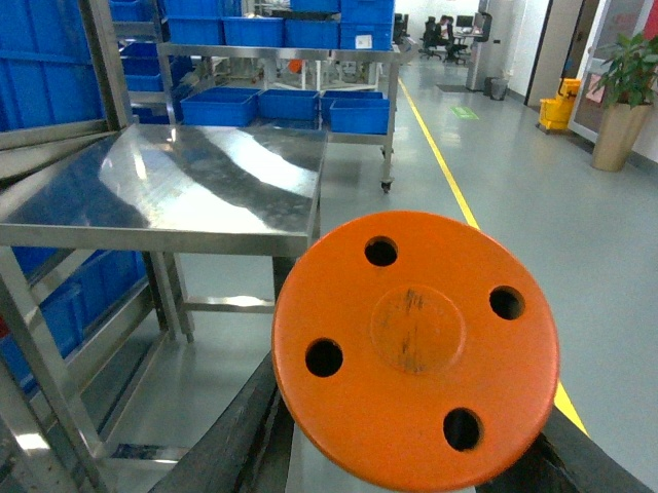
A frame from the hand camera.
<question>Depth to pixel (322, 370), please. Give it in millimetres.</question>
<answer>70 millimetres</answer>
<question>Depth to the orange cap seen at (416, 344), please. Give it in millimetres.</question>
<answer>65 millimetres</answer>
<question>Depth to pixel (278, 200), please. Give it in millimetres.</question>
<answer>730 millimetres</answer>
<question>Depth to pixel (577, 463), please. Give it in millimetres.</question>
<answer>61 millimetres</answer>
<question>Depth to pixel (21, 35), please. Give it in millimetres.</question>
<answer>846 millimetres</answer>
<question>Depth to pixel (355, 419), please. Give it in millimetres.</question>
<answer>64 millimetres</answer>
